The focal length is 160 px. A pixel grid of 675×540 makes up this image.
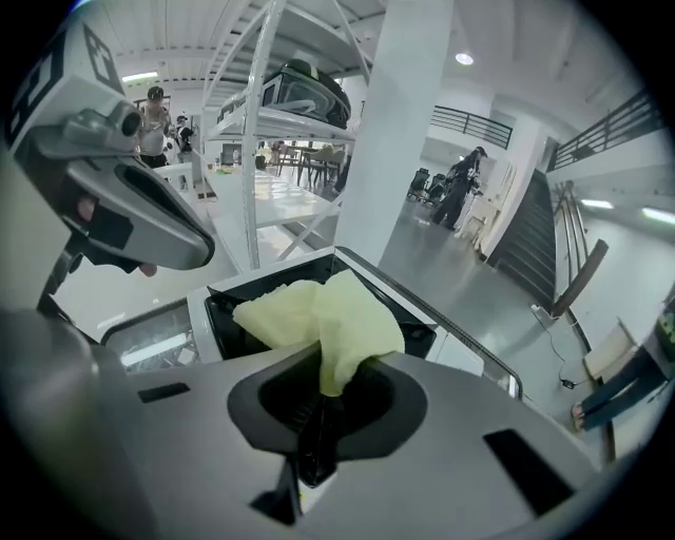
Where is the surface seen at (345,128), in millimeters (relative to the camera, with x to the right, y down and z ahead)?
(47, -639, 617)

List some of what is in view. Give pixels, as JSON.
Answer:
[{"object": "pale yellow cloth", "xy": [317, 317]}]

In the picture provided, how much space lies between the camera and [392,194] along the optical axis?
700 mm

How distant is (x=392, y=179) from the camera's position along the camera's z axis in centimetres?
64.7

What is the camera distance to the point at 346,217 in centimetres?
77.5

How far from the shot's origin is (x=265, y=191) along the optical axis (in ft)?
3.138

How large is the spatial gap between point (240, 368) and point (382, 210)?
784mm

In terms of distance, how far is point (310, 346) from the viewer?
9.1cm

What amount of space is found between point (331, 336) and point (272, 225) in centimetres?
65.4

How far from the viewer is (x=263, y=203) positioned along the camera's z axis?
0.789m

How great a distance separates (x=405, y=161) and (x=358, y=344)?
796mm

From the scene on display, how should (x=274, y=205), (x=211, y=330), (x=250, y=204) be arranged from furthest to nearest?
(x=274, y=205) > (x=250, y=204) > (x=211, y=330)

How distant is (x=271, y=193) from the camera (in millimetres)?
935

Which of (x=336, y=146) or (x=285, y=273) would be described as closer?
(x=285, y=273)

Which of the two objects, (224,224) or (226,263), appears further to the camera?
(224,224)

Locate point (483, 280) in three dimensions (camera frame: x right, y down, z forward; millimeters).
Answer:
(1788, 202, 1503)

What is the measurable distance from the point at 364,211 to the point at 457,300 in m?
1.255

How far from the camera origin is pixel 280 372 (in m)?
0.061
